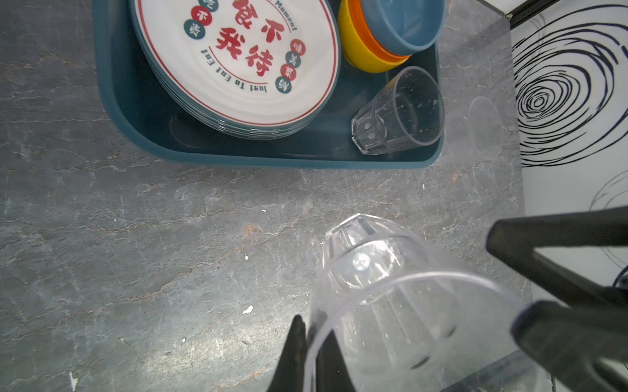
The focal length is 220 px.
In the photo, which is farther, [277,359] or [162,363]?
[277,359]

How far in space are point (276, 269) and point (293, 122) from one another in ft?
0.52

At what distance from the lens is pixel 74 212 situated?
19.0cm

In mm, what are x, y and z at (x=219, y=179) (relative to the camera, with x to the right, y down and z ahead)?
(-101, -20, 241)

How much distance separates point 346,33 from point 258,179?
19.5 cm

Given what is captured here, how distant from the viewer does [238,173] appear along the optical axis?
250 millimetres

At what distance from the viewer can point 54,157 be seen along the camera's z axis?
18.7 cm

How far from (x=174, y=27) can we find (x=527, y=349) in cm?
30.5

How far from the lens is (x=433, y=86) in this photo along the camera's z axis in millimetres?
272

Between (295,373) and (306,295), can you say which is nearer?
(295,373)

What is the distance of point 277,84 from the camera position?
24.2 cm

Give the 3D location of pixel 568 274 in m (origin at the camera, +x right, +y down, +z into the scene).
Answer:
(0.109, 0.030, 0.093)

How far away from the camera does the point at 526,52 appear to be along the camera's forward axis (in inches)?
21.82

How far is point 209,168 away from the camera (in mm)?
237

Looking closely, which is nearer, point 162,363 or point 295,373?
point 295,373

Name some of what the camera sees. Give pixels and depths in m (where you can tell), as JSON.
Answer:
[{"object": "binned tumbler", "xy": [397, 112]}, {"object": "clear tumbler", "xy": [374, 288]}, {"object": "plastic bin", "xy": [238, 159], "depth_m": 0.179}]

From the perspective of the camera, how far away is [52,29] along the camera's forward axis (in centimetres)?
19.1

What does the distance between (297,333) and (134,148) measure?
0.754 ft
